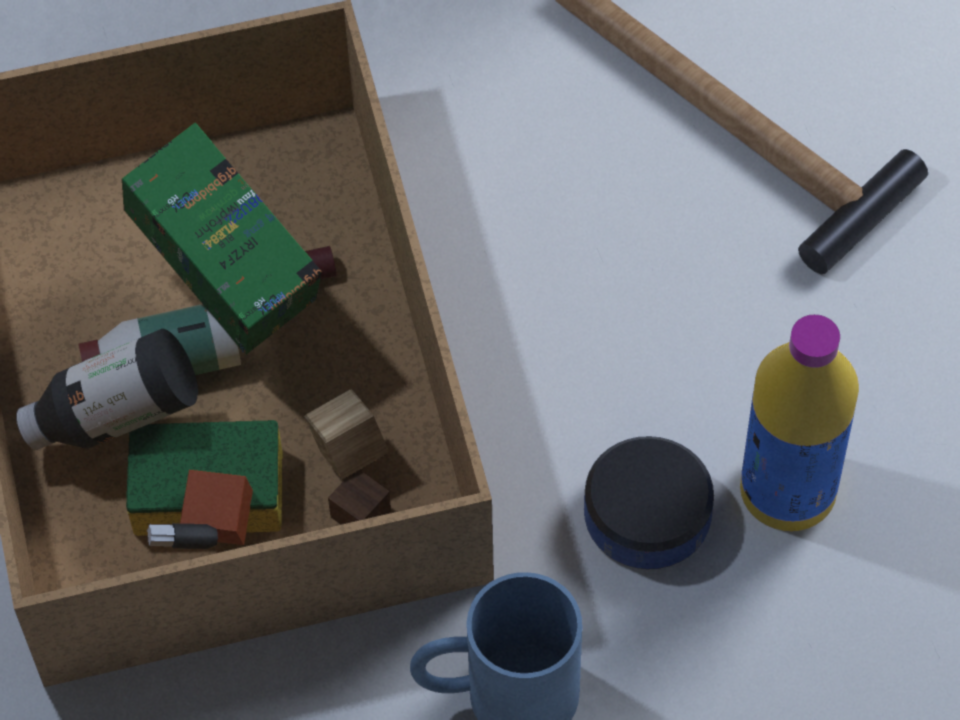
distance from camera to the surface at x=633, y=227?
1.95 m
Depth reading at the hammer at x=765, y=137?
1.96 m
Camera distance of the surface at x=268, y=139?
1.99 m
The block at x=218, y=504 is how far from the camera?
1.77 m
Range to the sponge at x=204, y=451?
1.82 m
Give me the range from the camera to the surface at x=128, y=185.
1.80 m
